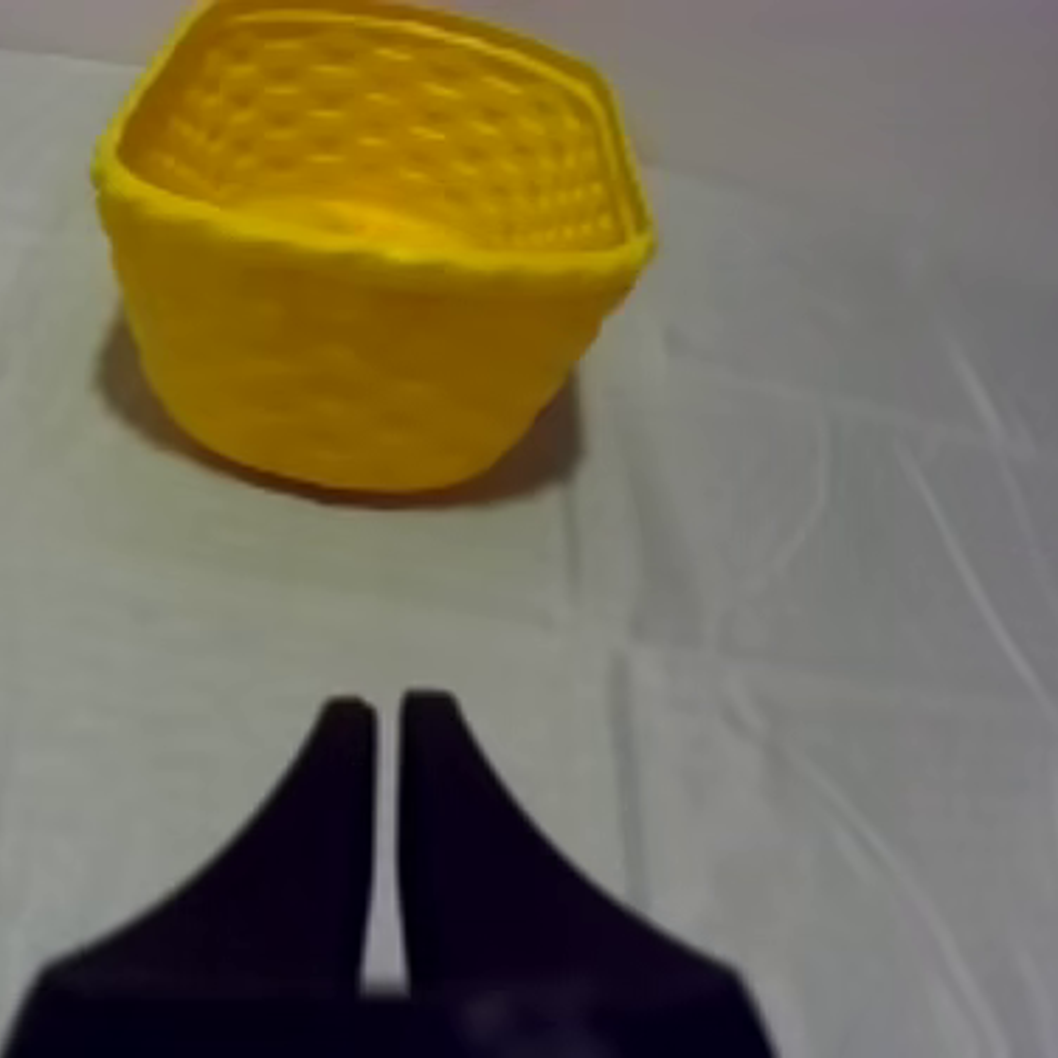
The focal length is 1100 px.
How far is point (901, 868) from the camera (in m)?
0.32
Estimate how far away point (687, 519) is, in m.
0.41
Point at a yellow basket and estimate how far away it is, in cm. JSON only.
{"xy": [370, 192], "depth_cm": 50.2}
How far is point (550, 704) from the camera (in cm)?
33.7
